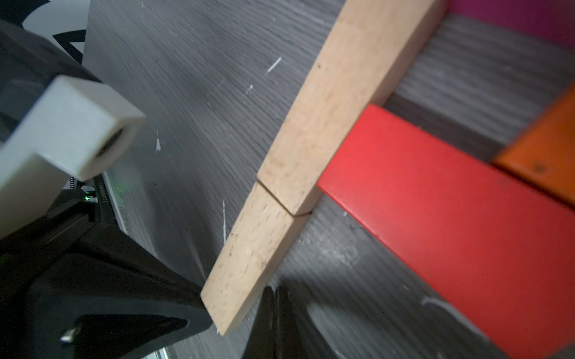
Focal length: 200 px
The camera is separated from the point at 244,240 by 3.6 inches.
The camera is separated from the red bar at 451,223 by 1.9 inches.
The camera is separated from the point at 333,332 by 3.2 inches.
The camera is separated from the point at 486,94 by 2.1 inches.
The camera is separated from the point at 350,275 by 3.0 inches.
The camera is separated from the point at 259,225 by 3.4 inches.
